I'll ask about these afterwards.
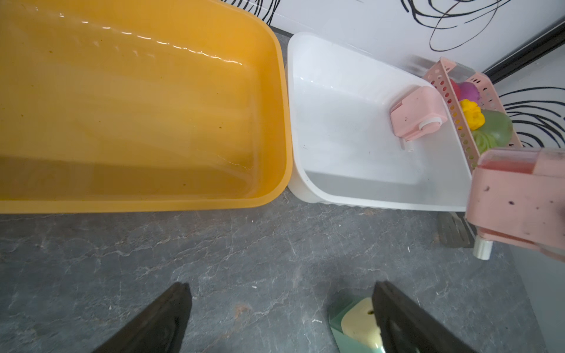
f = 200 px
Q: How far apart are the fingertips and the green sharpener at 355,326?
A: around 16.9 centimeters
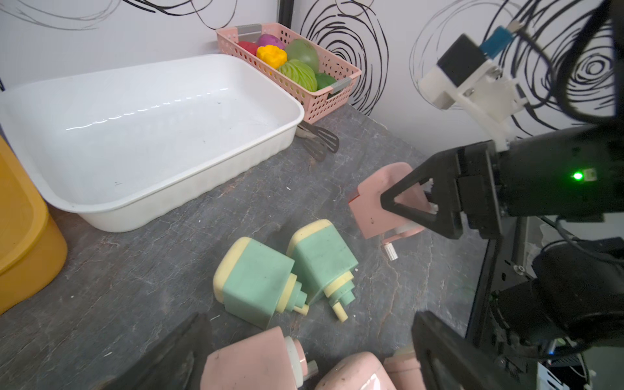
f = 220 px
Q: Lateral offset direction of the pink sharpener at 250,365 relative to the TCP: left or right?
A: left
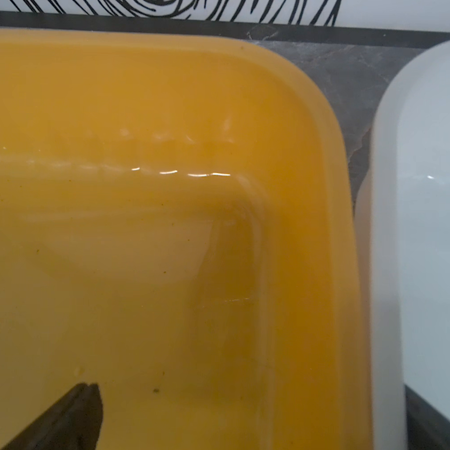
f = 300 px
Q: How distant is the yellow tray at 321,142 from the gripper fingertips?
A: around 8.3 centimeters
